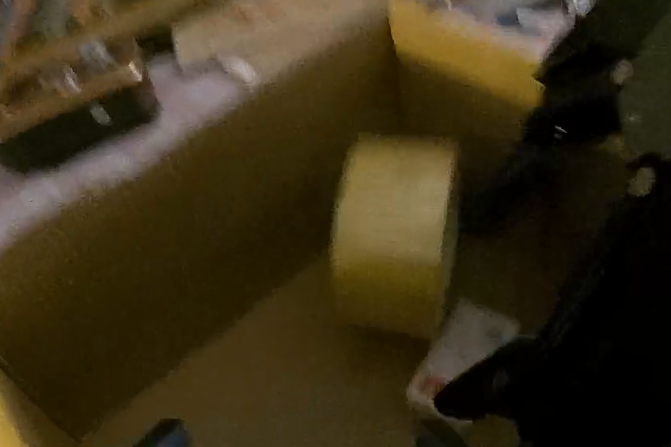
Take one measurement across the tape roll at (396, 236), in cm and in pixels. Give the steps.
Actual span ≈ 8.3 cm
Opposite edges: (383, 331), (404, 136)
Span in pixels = sqrt((404 - 383)^2 + (331 - 136)^2) = 196 px
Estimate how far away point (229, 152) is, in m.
0.234
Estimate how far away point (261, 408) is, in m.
0.265
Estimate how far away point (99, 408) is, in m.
0.265
